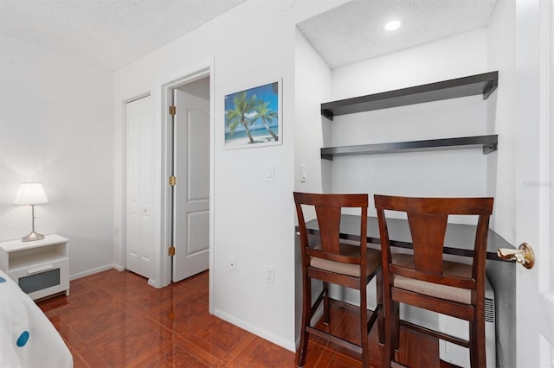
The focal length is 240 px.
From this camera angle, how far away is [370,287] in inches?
79.5

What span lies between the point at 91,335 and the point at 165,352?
0.62 m

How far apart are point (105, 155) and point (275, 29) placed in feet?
8.50

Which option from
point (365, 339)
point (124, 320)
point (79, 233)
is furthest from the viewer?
point (79, 233)

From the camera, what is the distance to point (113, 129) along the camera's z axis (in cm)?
305

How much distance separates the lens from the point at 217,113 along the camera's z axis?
1.99m

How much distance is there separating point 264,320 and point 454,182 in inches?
66.4

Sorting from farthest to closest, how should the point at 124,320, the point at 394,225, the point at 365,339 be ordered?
the point at 124,320 → the point at 394,225 → the point at 365,339

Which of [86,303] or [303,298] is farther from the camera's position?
[86,303]

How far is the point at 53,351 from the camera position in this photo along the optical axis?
1.06 m

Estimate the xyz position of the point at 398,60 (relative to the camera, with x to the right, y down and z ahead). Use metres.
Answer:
(0.97, -0.98, 1.90)

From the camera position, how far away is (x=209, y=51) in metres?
2.06

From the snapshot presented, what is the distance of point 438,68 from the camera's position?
1.76 meters

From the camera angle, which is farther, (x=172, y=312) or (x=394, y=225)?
(x=172, y=312)

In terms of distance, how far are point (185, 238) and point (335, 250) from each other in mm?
1934

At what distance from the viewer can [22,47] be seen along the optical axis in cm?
237

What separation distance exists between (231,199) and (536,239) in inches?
65.9

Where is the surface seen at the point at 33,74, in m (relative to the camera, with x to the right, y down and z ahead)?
(-2.48, -1.11, 2.44)

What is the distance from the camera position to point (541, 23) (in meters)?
0.57

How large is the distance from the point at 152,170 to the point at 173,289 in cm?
129

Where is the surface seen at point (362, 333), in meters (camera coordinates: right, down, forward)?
(0.45, 0.80, 1.27)

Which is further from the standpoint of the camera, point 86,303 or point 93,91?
point 93,91

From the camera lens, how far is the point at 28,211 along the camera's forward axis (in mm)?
2426
